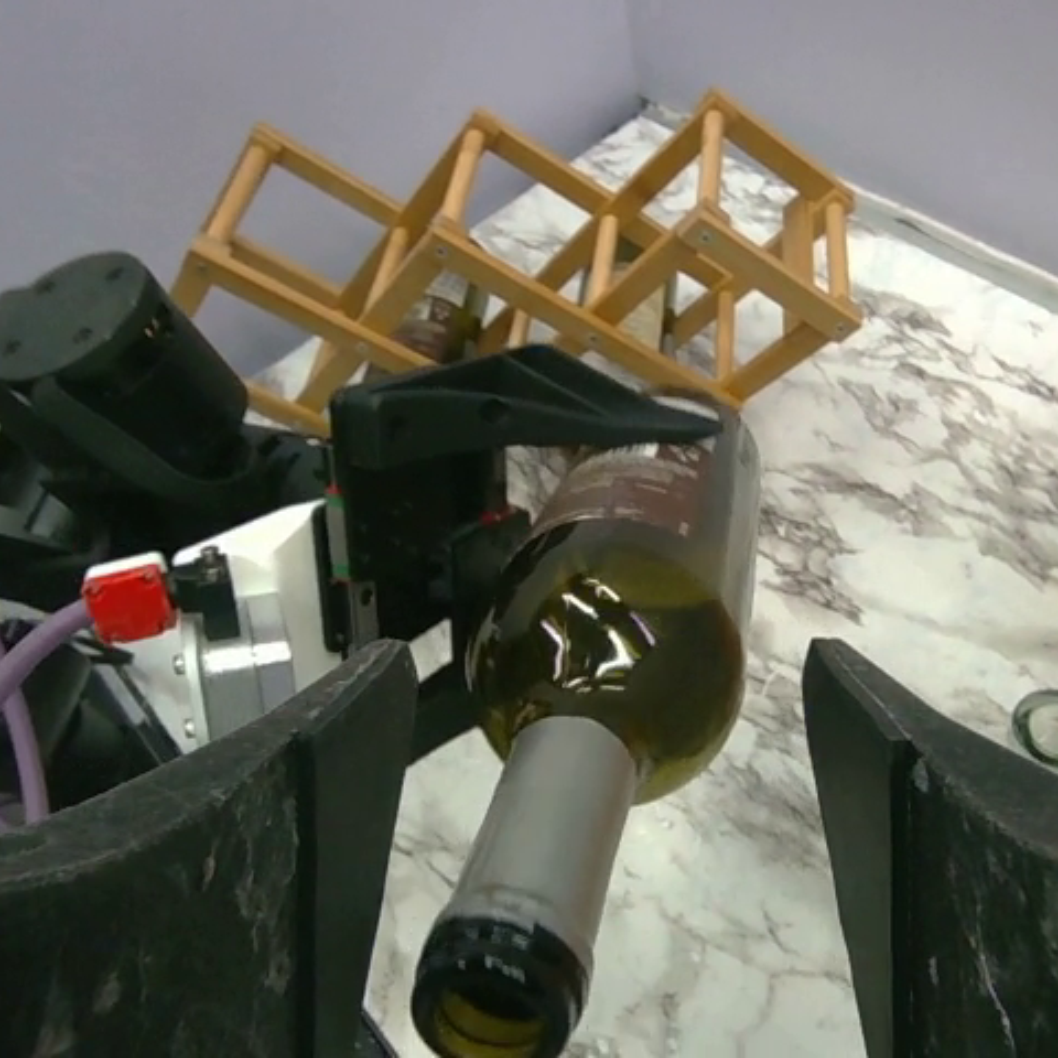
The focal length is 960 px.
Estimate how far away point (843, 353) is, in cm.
77.2
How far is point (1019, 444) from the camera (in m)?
0.698
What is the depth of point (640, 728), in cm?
22.6
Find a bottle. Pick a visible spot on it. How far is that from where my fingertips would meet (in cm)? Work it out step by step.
Where the fingertips would meet: pixel (613, 656), depth ≈ 14.9 cm
Bottle: pixel (605, 655), depth ≈ 22.8 cm
Forward = object depth − fingertip depth = 22.8 − 14.9 = 7.9 cm
Right of the fingertips ≈ -0.5 cm
Down from the fingertips ≈ 1.0 cm
Straight-line distance = √(forward² + right² + down²) = √(7.9² + (-0.5)² + 1.0²) = 8.0 cm
